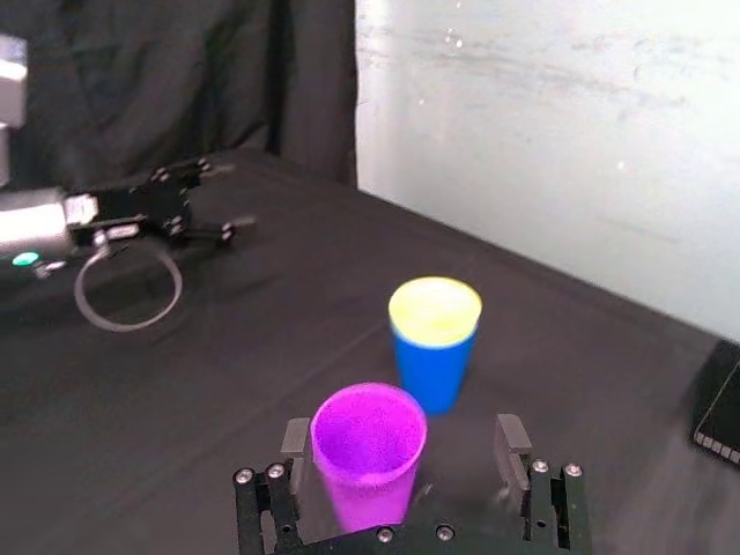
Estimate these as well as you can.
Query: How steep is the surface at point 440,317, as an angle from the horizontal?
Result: 2°.
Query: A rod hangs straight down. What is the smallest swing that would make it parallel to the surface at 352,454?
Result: 8°.
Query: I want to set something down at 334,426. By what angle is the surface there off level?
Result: 84°.
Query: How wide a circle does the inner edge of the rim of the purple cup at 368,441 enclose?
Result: 6.0 cm.
